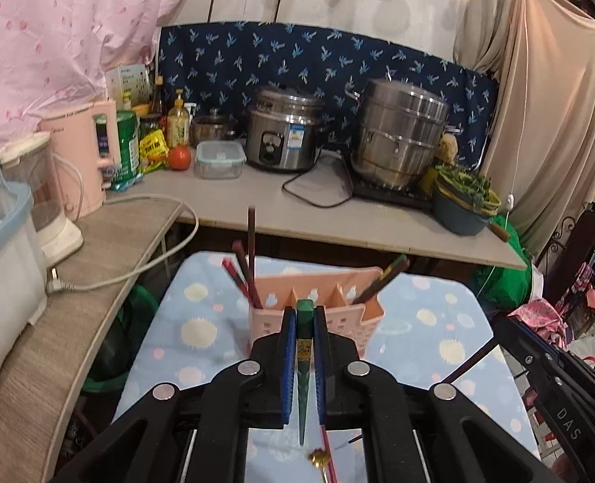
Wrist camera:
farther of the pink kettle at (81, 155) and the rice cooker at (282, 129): The rice cooker
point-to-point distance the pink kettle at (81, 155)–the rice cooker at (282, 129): 22.2 inches
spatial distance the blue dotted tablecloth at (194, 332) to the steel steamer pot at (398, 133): 27.7 inches
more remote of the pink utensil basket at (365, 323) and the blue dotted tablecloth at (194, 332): The blue dotted tablecloth
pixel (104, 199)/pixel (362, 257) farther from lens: Pixel (362, 257)
